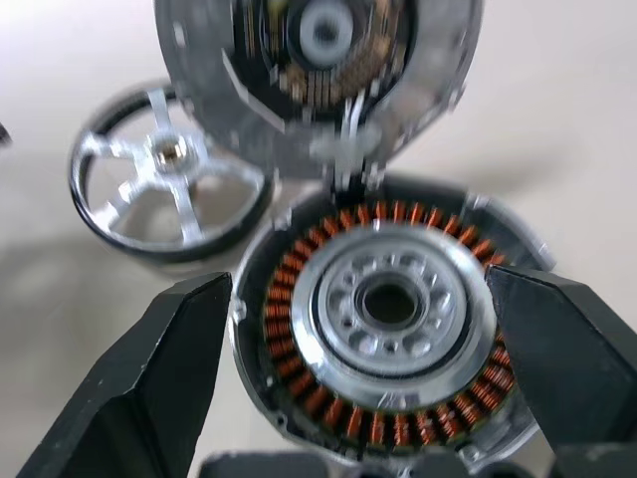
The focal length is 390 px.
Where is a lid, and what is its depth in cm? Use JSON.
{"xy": [271, 74], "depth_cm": 11.8}
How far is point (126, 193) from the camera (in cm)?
16.0
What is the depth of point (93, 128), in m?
0.169
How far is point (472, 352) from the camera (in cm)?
10.7
